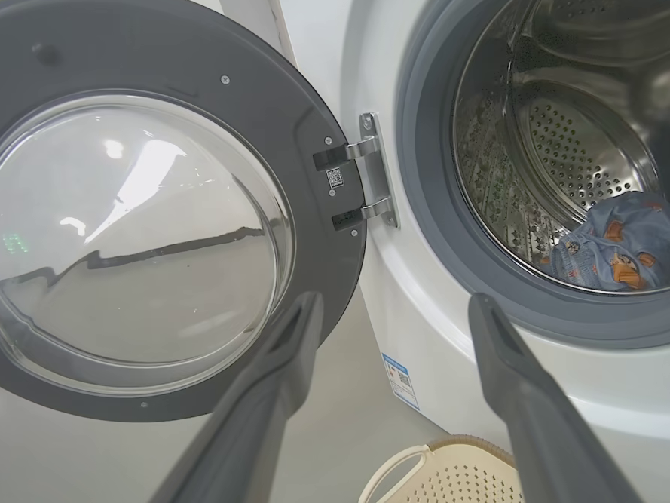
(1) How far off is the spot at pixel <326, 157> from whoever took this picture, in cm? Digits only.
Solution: 39.3
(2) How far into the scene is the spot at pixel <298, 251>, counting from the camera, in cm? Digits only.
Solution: 42.1
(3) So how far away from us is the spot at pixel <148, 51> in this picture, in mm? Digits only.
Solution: 324
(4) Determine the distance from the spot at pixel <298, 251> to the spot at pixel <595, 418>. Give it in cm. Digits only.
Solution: 33.8
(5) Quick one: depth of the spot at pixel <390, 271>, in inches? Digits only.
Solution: 18.8
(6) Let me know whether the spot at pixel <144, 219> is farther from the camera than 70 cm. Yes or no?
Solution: no
